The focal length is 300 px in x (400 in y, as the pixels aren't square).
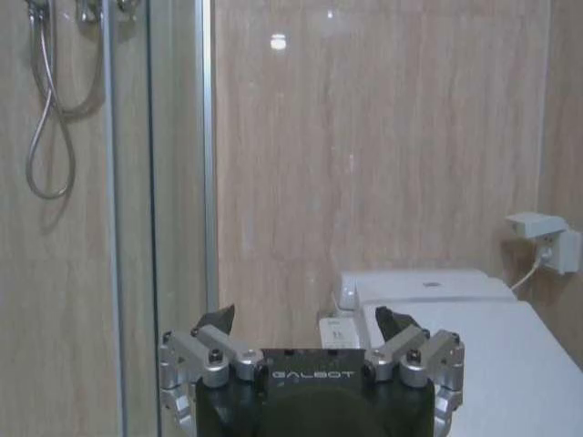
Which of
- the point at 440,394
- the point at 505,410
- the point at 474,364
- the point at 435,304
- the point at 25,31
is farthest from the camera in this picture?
the point at 25,31

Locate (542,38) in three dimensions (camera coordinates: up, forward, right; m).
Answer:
(0.451, 0.949, 0.802)

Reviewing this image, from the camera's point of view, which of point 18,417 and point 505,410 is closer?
point 505,410

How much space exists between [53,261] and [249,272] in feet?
2.011

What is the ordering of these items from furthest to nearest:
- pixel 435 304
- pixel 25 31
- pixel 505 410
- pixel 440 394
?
pixel 25 31 → pixel 435 304 → pixel 505 410 → pixel 440 394

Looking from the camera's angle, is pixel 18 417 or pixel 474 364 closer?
pixel 474 364

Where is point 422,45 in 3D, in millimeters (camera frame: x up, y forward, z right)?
(416, 909, 395)

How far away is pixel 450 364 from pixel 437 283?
638 millimetres

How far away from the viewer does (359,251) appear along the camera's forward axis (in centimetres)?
94.4

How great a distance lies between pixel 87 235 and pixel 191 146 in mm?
393

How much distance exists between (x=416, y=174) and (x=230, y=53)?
65.1 centimetres

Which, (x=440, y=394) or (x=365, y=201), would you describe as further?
(x=365, y=201)

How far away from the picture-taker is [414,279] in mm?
744

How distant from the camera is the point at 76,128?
899 mm

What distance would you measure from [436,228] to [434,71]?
0.372 meters

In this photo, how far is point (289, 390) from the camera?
139 millimetres

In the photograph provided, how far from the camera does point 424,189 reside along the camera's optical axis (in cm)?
94.0

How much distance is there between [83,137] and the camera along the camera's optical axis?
2.960 ft

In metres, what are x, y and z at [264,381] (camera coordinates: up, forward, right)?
(-0.057, 0.143, -0.015)

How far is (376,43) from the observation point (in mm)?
902

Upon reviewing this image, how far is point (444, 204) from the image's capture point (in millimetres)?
946

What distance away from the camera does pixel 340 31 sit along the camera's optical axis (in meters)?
0.897

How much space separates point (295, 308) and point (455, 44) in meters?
0.800
